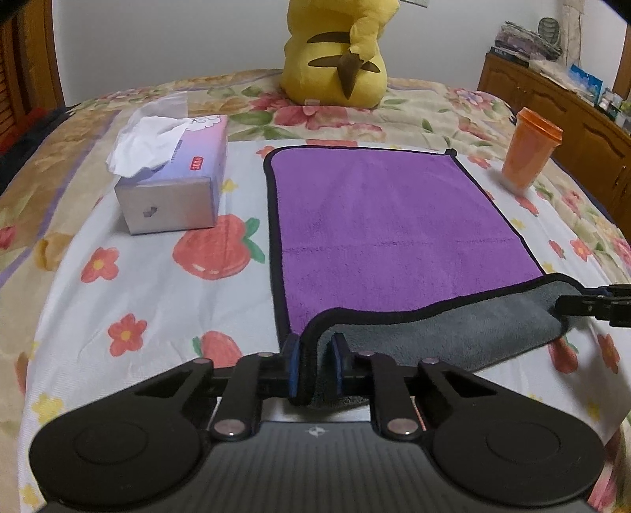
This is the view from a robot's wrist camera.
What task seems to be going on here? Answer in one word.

Folding

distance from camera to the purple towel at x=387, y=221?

28.3 cm

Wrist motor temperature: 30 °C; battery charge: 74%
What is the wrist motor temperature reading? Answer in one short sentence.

The wrist motor temperature is 30 °C.

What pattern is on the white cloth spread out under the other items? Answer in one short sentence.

It has a print of red fruit and small red and yellow flowers.

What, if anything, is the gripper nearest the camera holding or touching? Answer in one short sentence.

It is at the near edge of a purple and grey cloth with black trim.

